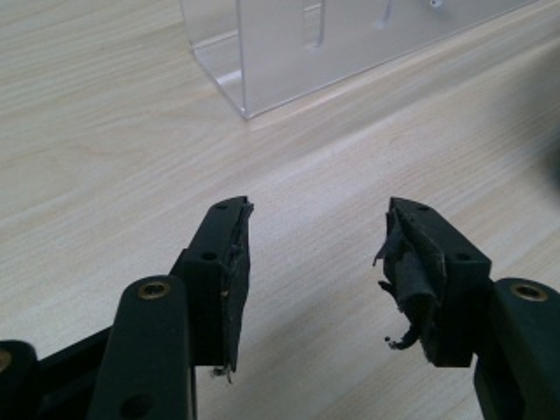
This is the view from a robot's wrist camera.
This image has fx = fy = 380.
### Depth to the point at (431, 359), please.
0.080 meters

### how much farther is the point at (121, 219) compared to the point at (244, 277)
0.066 meters

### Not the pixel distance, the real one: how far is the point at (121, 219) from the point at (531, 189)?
0.180 meters

